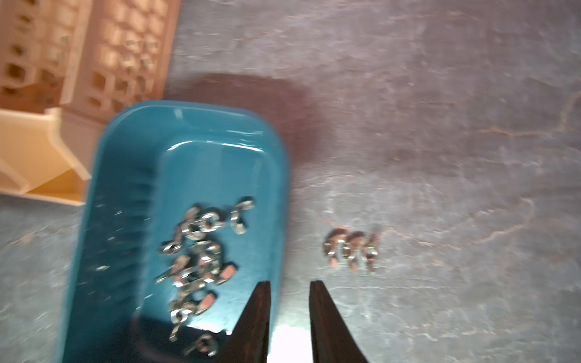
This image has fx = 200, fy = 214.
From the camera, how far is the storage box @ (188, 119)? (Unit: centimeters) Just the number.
19.1
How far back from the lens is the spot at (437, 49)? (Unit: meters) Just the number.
0.218
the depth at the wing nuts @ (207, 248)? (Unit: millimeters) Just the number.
212
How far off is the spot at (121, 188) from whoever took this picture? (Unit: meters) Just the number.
0.190
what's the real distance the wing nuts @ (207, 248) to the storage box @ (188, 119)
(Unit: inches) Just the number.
4.8
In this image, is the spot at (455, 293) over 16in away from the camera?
No.
